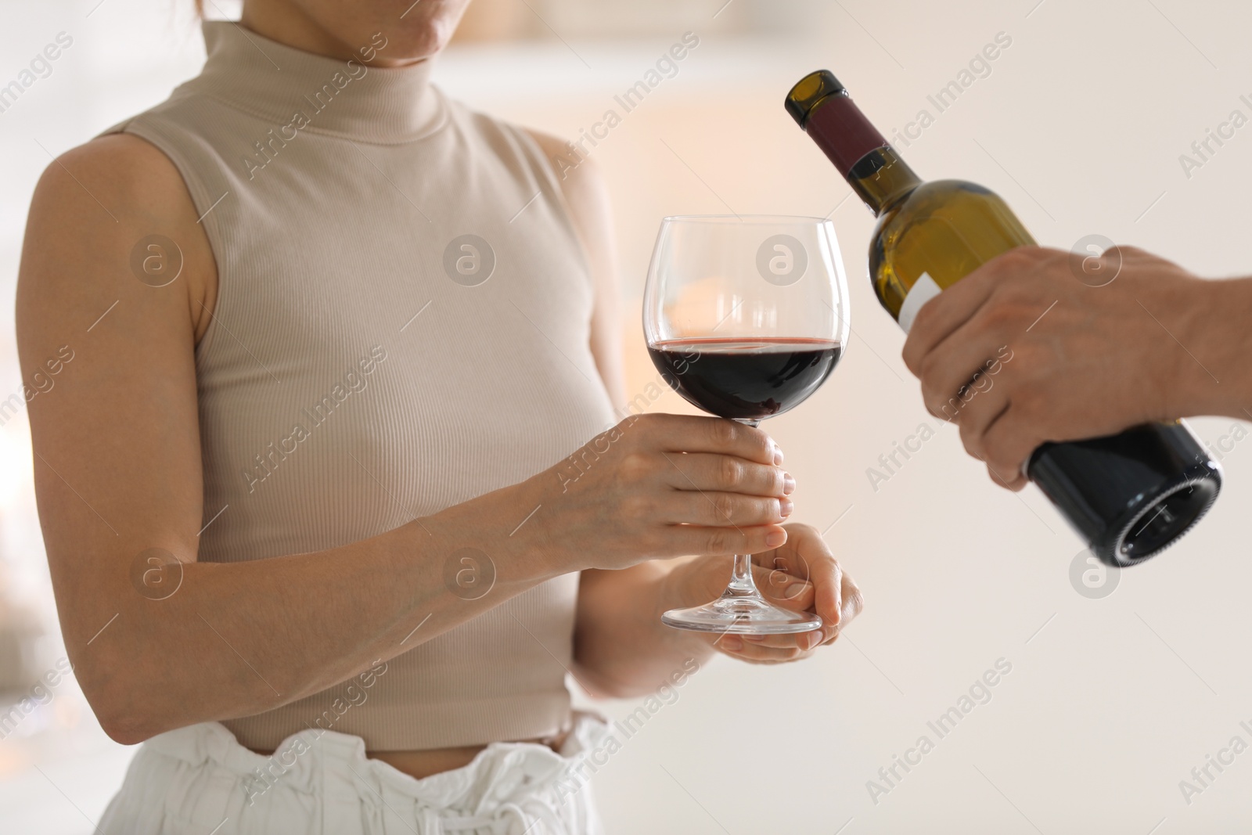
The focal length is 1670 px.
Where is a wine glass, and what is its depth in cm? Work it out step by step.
Pixel: (745, 350)
Edge pixels: (742, 632), (745, 215)
Size in the image = √((745 − 742)² + (632 − 215)²) = 417 px
Real size ≈ 19.6 cm
Depth = focal length × real size ÷ size in the image = 1670 × 19.6 ÷ 417 = 78.5 cm
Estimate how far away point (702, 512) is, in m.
0.76
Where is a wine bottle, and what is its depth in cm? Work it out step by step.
Pixel: (940, 254)
Edge pixels: (801, 81), (1174, 540)
Size in the image = √((1174 − 801)² + (540 − 81)²) = 591 px
Real size ≈ 28.9 cm
Depth = focal length × real size ÷ size in the image = 1670 × 28.9 ÷ 591 = 81.7 cm
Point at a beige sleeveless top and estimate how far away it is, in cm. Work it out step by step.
Pixel: (383, 353)
Edge pixels: (318, 58), (469, 744)
Size in the image = √((469 − 318)² + (744 − 58)²) = 702 px
Real size ≈ 40.8 cm
Depth = focal length × real size ÷ size in the image = 1670 × 40.8 ÷ 702 = 97.1 cm
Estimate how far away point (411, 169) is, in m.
1.05
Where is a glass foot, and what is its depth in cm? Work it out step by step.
Pixel: (742, 617)
Edge pixels: (663, 615), (820, 620)
Size in the image = √((820 − 663)² + (620 − 615)²) = 157 px
Real size ≈ 7.7 cm
Depth = focal length × real size ÷ size in the image = 1670 × 7.7 ÷ 157 = 81.9 cm
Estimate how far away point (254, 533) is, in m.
0.93
